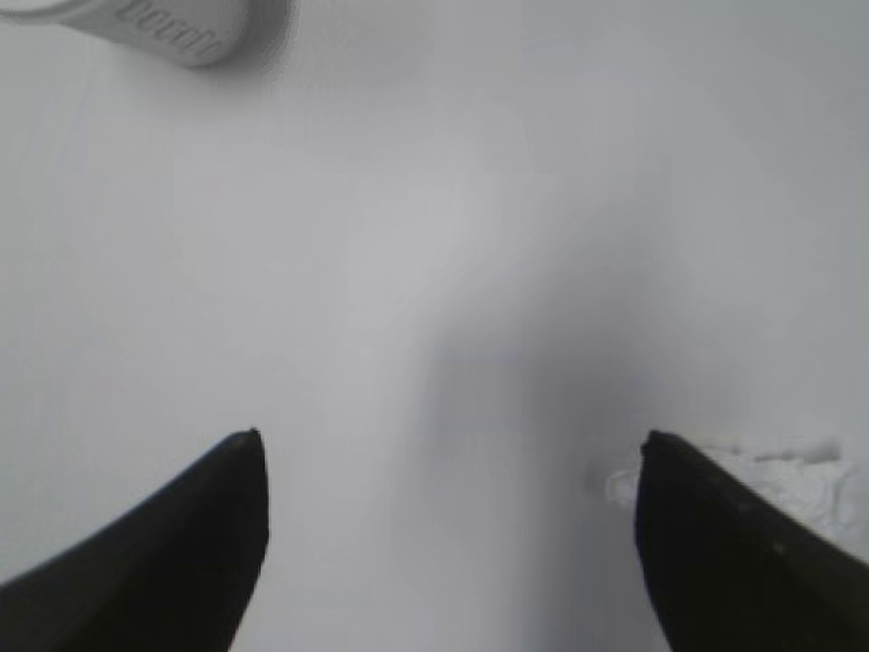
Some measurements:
[request] Are my finger tips less than 20 in off from the paper cup?
[reply] yes
